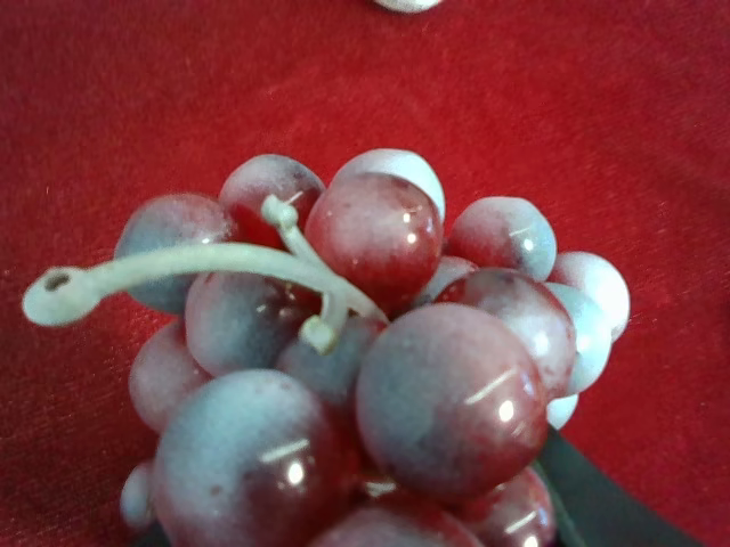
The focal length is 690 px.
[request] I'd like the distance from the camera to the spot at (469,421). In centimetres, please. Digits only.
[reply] 7.4
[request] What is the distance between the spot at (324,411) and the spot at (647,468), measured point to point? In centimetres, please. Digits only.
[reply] 24.9
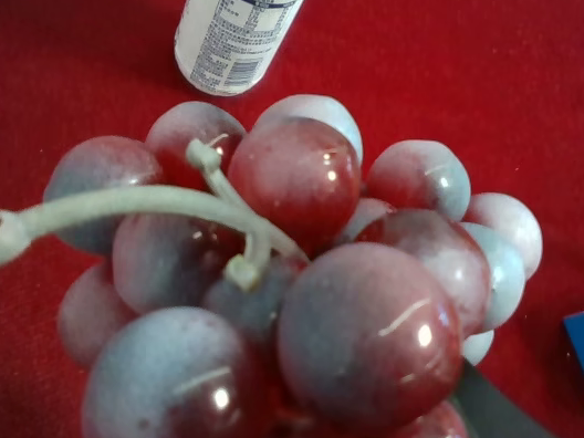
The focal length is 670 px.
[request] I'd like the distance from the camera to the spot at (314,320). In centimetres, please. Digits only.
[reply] 7.7
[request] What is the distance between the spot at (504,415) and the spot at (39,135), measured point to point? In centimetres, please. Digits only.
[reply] 28.3
